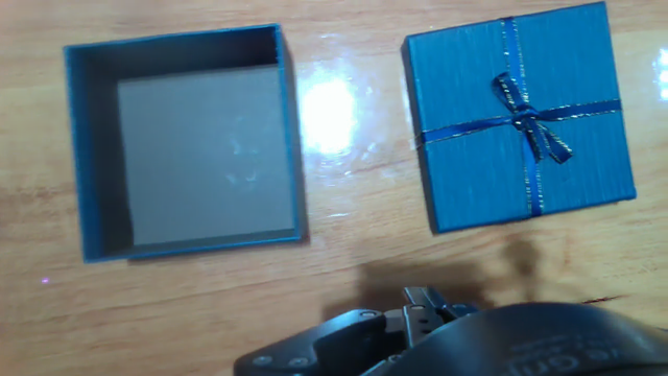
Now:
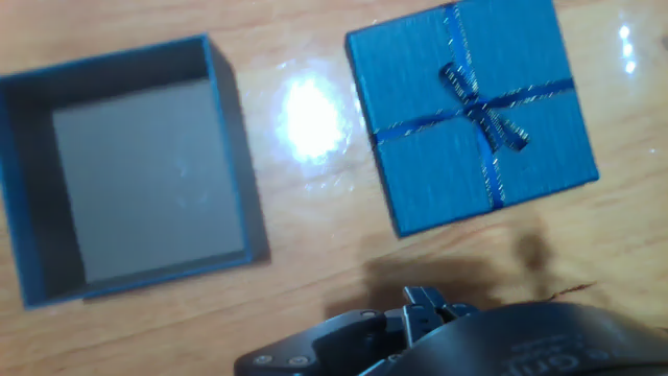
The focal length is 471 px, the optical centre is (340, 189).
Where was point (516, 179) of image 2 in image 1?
[555, 190]
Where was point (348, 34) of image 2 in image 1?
[407, 37]
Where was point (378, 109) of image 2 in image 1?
[429, 109]
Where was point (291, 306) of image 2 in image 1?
[324, 288]
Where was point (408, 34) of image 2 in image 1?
[466, 41]
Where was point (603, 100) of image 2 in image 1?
[645, 123]
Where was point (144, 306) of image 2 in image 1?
[186, 273]
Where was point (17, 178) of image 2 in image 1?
[84, 140]
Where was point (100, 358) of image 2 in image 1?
[140, 318]
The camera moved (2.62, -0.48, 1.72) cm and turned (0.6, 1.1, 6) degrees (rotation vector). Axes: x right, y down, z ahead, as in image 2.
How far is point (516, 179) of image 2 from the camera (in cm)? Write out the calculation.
Same point in image 1: (555, 190)
Lens distortion: small
Without the rotation = (555, 190) rotated by (-0.6, -1.1, -6) degrees = (543, 173)
Shift in x = 543 - 516 = 27 px
Pixels from centre = 543 - 340 = 203 px
Depth = (focal length * move right - pixels from centre * move ahead) / shift = (471 * 2.62 - 203 * 1.72) / 27 = (1234.02 - 349.16) / 27 = 884.86 / 27 = 32.8 cm
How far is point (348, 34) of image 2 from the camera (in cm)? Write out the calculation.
Same point in image 1: (407, 37)
Lens distortion: small
Without the rotation = (407, 37) rotated by (-0.6, -1.1, -6) degrees = (382, 37)
Shift in x = 382 - 348 = 34 px
Pixels from centre = 382 - 340 = 42 px
Depth = (focal length * move right - pixels from centre * move ahead) / shift = (471 * 2.62 - 42 * 1.72) / 34 = (1234.02 - 72.24) / 34 = 1161.78 / 34 = 34.2 cm
